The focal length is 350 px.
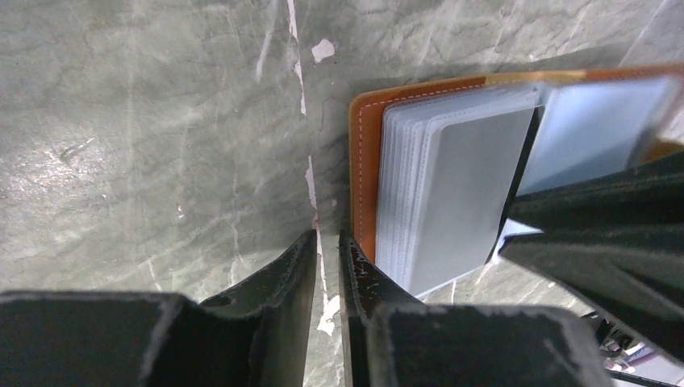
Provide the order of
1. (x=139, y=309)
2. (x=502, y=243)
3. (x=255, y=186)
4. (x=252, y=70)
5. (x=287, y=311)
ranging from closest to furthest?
(x=139, y=309)
(x=287, y=311)
(x=252, y=70)
(x=255, y=186)
(x=502, y=243)

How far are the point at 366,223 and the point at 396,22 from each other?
7.6 cm

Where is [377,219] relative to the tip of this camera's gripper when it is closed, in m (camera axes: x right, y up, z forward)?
(0.021, 0.007, -0.004)

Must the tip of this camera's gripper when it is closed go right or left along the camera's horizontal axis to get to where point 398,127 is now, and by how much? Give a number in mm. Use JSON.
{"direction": "right", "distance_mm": 25}

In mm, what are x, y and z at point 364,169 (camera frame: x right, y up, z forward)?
(9, 10, 131)

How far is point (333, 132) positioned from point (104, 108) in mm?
71

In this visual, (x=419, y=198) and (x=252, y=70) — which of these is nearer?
(x=252, y=70)

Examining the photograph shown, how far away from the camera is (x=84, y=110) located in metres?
0.098

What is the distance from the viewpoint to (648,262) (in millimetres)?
119

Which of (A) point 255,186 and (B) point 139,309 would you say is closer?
(B) point 139,309

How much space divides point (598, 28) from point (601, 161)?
0.062 m

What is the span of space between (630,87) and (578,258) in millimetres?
80

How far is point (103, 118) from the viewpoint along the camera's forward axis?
0.329 ft

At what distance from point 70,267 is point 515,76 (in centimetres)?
18.4

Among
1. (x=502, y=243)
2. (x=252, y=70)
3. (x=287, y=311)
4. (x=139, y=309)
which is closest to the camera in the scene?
(x=139, y=309)

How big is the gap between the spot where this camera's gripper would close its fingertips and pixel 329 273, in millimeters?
28

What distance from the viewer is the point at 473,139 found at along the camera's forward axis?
12.5 cm

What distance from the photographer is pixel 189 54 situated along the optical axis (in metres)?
0.099

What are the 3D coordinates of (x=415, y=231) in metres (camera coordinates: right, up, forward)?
(0.030, -0.014, 0.139)

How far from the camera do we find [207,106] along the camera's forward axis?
0.108 meters

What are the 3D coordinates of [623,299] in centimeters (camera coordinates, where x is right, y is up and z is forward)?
(11.5, -4.2, 13.9)

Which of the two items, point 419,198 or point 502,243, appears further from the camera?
point 502,243

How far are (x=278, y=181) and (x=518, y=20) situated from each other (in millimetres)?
107

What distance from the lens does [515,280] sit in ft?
0.770

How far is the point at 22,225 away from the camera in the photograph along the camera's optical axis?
4.29 inches

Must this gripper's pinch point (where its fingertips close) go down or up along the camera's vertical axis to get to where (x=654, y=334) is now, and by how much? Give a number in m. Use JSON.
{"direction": "down", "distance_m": 0.036}

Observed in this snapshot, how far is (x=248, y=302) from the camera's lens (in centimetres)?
7.3
